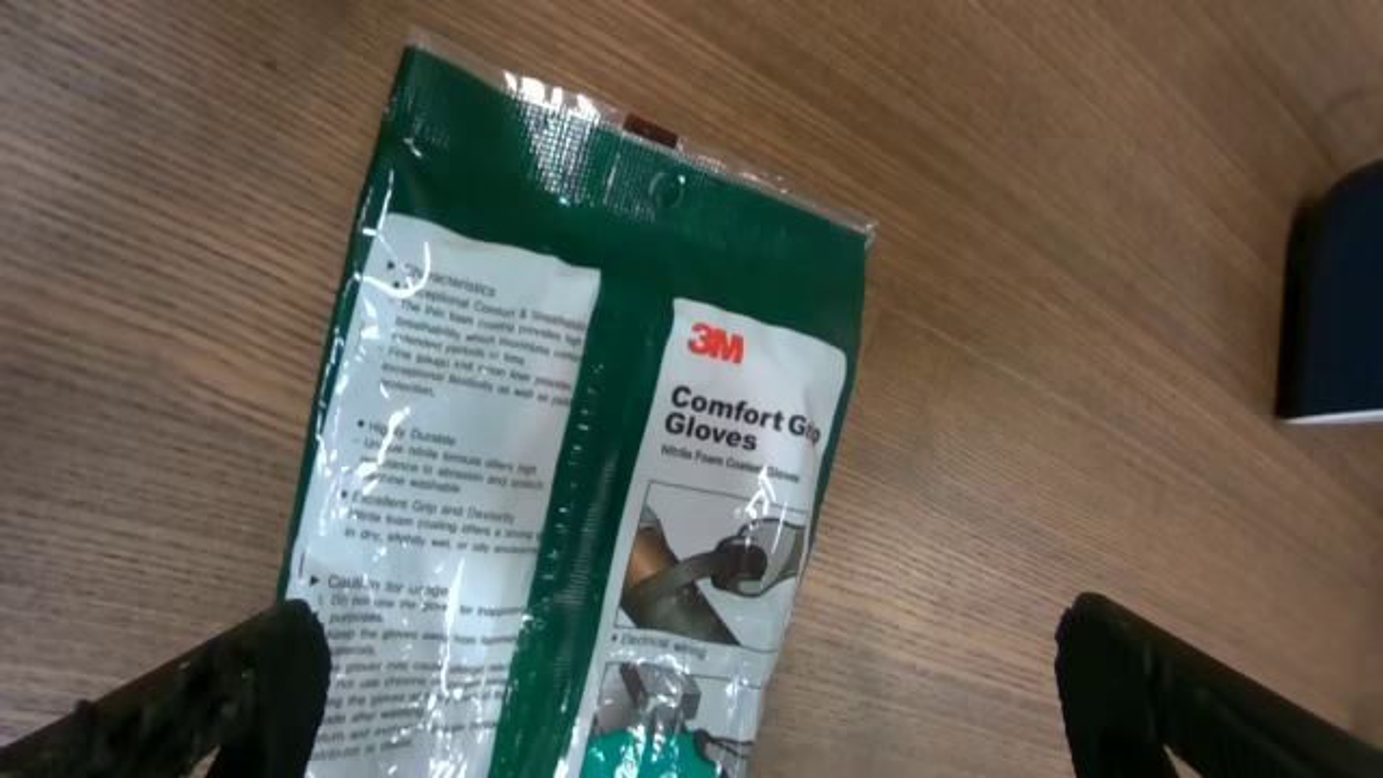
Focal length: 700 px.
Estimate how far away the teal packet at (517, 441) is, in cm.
17.7
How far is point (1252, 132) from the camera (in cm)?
31.6
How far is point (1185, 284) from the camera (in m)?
0.30
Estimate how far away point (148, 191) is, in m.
0.14
